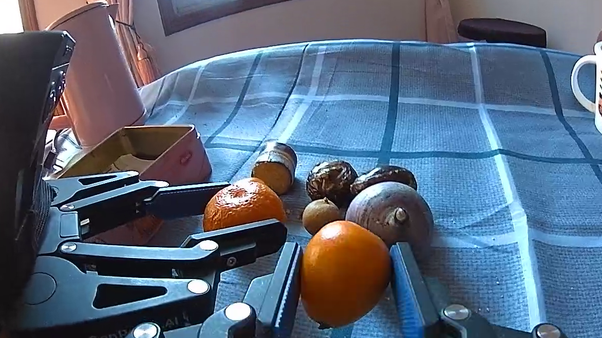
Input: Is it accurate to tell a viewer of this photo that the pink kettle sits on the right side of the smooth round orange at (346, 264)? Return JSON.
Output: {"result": "no"}
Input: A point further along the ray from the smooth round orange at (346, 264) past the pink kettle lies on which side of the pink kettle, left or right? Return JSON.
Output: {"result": "left"}
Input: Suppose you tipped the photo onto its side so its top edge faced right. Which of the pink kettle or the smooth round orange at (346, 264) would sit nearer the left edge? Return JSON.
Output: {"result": "the smooth round orange"}
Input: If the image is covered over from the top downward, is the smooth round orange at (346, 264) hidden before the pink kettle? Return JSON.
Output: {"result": "no"}
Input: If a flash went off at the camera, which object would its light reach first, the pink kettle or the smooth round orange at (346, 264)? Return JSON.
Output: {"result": "the smooth round orange"}
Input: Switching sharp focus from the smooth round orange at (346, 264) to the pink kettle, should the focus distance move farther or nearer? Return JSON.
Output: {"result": "farther"}
